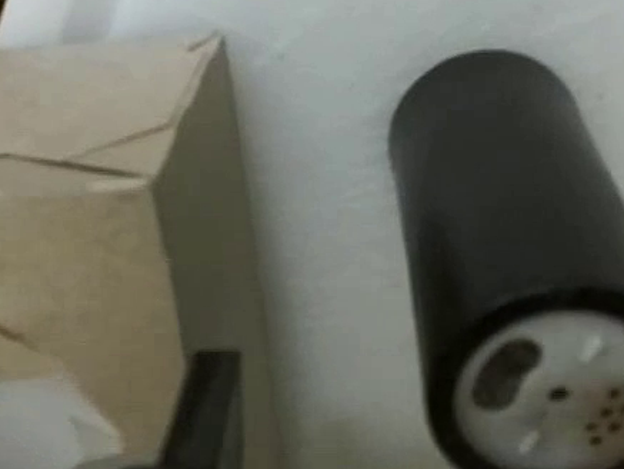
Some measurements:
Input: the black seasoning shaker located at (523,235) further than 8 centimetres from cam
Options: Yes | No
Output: Yes
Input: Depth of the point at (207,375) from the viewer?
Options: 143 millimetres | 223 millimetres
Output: 143 millimetres
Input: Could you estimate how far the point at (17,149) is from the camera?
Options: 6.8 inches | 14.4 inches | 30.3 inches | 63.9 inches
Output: 6.8 inches
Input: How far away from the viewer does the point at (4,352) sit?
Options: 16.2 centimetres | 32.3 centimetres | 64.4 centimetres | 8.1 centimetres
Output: 16.2 centimetres
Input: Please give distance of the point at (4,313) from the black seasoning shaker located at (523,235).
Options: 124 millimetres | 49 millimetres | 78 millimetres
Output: 78 millimetres
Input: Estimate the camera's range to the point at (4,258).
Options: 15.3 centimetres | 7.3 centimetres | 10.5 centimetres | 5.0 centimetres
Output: 15.3 centimetres
